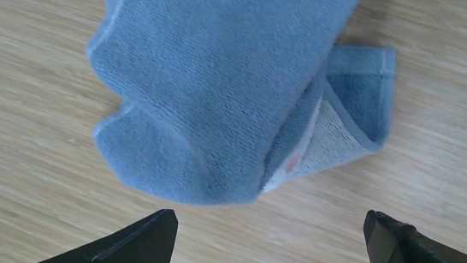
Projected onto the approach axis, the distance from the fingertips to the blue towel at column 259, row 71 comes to 0.061 m.
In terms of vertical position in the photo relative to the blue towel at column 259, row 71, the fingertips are further down.
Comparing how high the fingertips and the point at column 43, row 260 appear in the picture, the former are higher.
